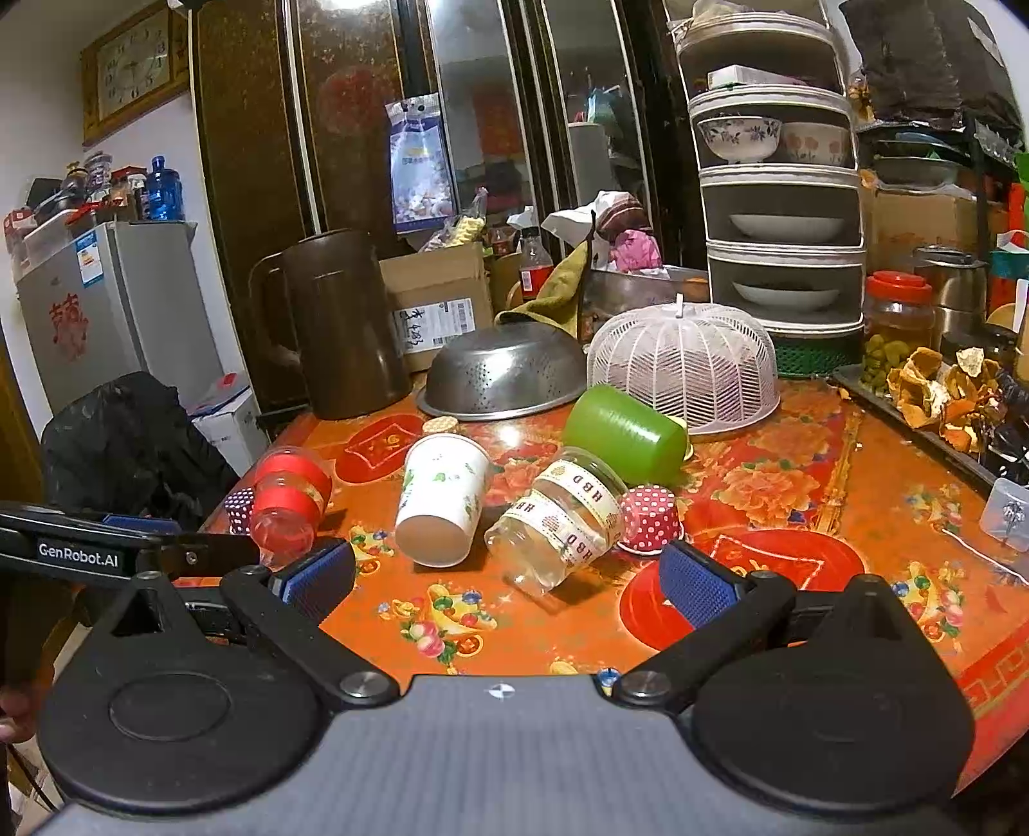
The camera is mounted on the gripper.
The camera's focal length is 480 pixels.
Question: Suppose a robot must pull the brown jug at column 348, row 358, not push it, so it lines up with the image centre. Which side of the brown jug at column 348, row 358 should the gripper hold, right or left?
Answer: right

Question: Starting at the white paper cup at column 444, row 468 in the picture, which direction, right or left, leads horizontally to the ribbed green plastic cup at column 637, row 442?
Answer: right

